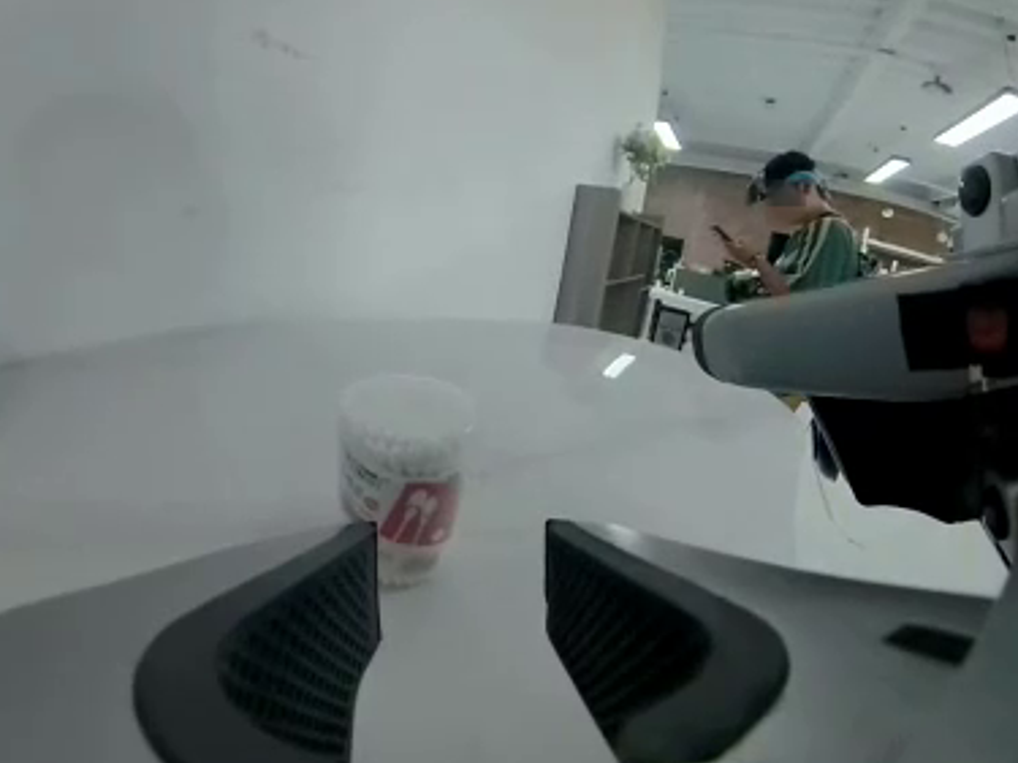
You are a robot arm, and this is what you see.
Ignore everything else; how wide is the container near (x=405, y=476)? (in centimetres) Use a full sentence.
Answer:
The physical width of the container near (x=405, y=476) comes out to 4.5 centimetres.
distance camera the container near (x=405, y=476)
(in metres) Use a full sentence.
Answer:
From the lens, the container near (x=405, y=476) is about 0.137 metres away.
